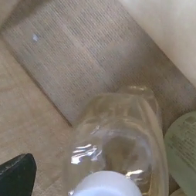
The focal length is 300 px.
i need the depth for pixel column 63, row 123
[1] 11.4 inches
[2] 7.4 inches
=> 1
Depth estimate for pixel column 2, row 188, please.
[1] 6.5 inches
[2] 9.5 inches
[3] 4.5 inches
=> 3
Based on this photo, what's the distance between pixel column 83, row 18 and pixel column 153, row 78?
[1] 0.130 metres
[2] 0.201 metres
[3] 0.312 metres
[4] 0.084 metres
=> 4
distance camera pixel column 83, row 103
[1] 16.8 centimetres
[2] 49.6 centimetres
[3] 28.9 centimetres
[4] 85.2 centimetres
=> 3
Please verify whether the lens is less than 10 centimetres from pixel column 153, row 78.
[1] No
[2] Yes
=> 1
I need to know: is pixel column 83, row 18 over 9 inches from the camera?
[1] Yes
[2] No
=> 1
